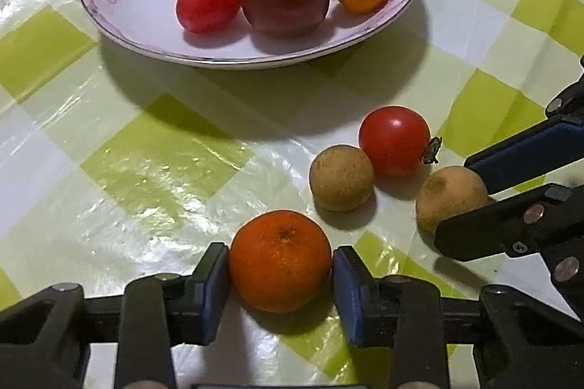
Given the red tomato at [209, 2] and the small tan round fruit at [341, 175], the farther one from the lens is the red tomato.
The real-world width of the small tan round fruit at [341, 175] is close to 25 mm.
